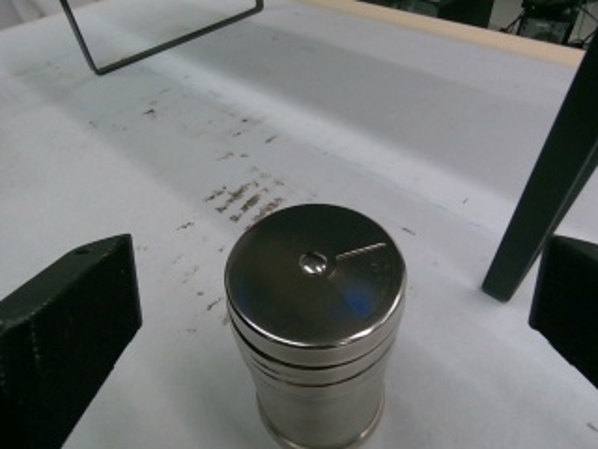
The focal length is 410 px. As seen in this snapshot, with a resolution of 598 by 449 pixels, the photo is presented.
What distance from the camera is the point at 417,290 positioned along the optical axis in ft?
0.58

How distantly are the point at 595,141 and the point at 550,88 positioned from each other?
0.742 ft

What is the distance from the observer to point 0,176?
0.838 feet

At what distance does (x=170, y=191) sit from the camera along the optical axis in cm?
23.5

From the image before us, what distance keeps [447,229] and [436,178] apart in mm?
40

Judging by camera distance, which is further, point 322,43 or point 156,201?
point 322,43

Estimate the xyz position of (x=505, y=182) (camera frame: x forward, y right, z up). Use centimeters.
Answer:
(22.4, 11.4, 2.3)

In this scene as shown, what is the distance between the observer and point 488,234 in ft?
0.65

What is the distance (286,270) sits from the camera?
0.289ft

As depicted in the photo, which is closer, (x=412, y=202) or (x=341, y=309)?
(x=341, y=309)

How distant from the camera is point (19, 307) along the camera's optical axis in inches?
2.40

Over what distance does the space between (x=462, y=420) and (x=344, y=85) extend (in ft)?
0.82

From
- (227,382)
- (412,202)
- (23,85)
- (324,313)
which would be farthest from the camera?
(23,85)

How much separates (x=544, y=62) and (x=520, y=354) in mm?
271

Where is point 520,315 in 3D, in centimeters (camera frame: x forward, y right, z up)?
(16.5, 9.0, -3.7)

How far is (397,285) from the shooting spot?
84mm

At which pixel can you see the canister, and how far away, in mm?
(316, 317), 80 mm

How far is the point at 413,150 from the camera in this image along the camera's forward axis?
0.821 feet
